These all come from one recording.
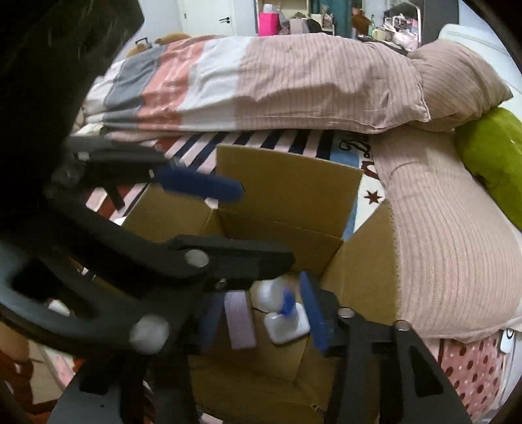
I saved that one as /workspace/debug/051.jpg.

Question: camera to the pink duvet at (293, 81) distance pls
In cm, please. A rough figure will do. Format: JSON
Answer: {"result_cm": 34}

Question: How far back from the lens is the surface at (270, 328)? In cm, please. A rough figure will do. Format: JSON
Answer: {"result_cm": 21}

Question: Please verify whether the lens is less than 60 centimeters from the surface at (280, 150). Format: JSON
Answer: {"result": true}

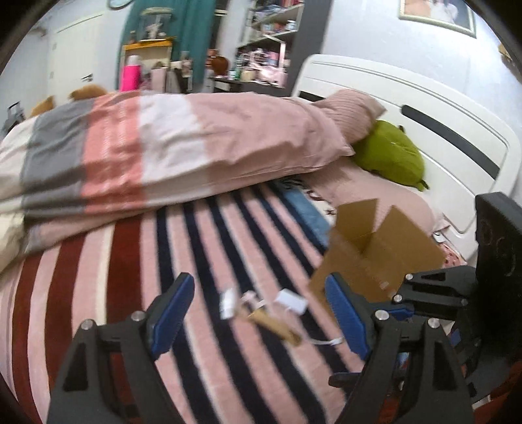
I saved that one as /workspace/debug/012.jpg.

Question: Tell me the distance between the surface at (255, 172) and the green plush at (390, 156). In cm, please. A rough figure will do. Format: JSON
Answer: {"result_cm": 49}

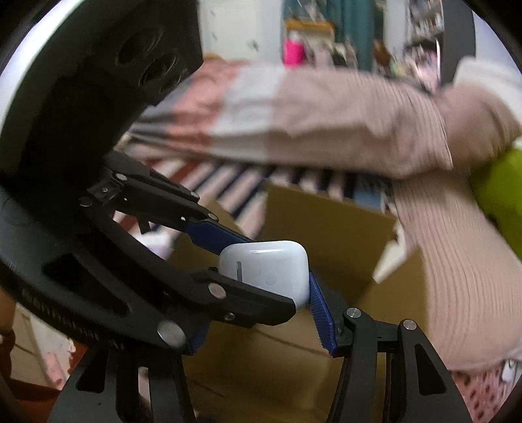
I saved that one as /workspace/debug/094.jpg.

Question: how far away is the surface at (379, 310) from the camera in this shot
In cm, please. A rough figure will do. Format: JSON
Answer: {"result_cm": 14}

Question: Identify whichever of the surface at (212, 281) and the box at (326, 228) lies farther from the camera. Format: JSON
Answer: {"result": "box at (326, 228)"}

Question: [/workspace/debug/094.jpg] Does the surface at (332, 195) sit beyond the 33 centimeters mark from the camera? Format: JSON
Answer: {"result": true}

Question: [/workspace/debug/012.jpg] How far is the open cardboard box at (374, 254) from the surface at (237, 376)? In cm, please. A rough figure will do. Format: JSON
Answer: {"result_cm": 34}

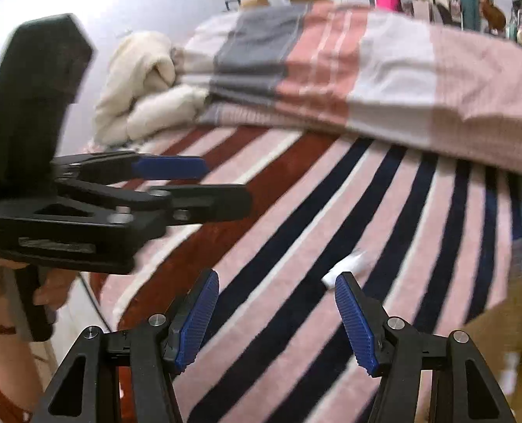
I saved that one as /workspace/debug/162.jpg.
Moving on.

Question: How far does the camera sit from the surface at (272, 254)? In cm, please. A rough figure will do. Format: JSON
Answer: {"result_cm": 30}

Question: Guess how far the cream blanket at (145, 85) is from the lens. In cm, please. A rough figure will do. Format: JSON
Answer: {"result_cm": 58}

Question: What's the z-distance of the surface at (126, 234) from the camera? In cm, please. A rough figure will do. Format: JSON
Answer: {"result_cm": 8}

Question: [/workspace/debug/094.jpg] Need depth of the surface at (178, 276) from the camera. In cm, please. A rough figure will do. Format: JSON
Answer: {"result_cm": 6}

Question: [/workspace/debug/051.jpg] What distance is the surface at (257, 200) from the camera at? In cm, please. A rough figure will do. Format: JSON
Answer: {"result_cm": 19}

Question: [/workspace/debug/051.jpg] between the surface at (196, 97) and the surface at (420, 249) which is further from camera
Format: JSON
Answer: {"result": "surface at (196, 97)"}

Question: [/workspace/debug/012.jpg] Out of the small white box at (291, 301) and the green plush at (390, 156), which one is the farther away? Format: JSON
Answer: {"result": "green plush"}

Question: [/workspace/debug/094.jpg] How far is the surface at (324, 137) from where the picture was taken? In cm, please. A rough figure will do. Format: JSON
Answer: {"result_cm": 39}

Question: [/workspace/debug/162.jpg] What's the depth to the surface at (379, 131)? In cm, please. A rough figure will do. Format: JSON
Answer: {"result_cm": 38}

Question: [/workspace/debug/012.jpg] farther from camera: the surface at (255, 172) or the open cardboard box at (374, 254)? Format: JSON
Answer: {"result": "surface at (255, 172)"}

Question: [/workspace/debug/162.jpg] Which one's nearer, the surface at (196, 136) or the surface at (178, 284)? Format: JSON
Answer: {"result": "surface at (178, 284)"}

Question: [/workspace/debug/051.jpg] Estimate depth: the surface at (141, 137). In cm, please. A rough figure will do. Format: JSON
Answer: {"result_cm": 50}

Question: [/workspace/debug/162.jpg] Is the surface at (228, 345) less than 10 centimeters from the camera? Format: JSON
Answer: {"result": false}

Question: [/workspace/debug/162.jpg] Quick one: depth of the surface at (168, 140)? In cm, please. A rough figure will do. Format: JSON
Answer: {"result_cm": 58}

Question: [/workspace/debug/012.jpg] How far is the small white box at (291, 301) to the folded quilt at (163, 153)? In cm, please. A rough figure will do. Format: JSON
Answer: {"result_cm": 42}

